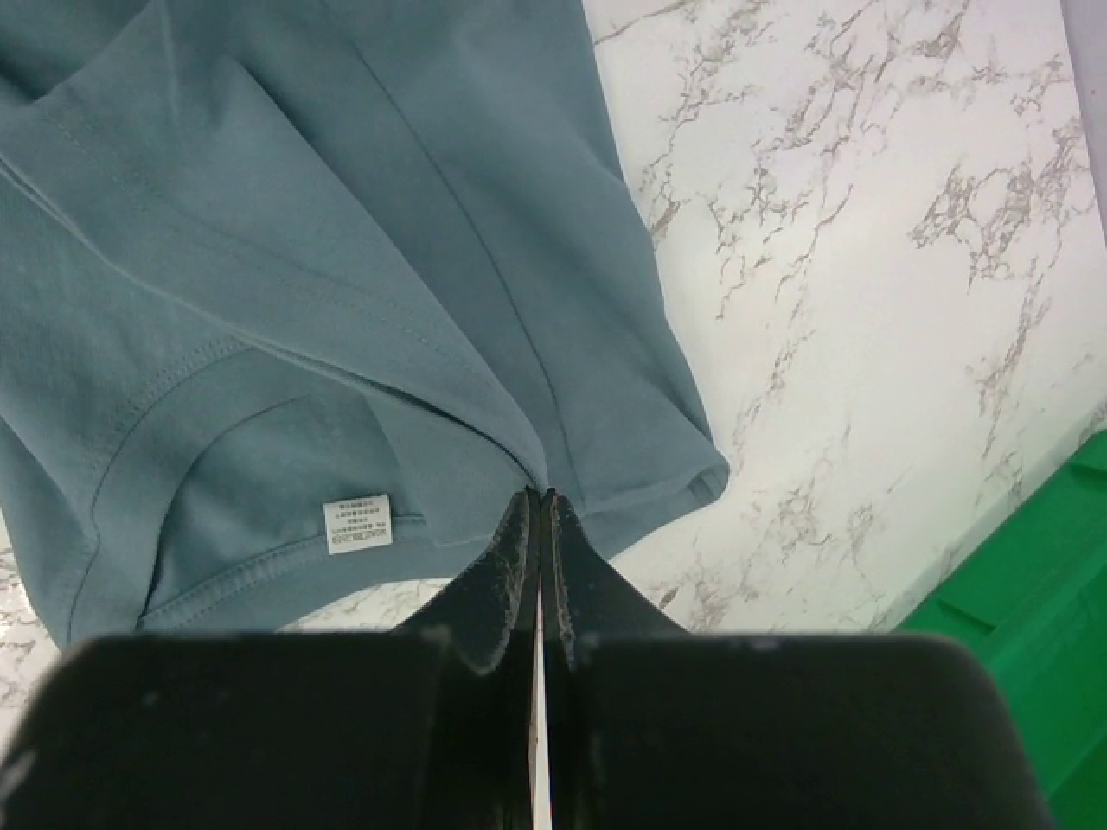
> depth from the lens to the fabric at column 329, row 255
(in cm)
approximately 23.6 centimeters
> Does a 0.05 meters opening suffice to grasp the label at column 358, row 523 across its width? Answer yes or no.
yes
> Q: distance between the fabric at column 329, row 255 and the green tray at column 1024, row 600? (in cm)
approximately 37.8 centimeters
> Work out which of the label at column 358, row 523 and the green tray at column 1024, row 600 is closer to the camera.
the label
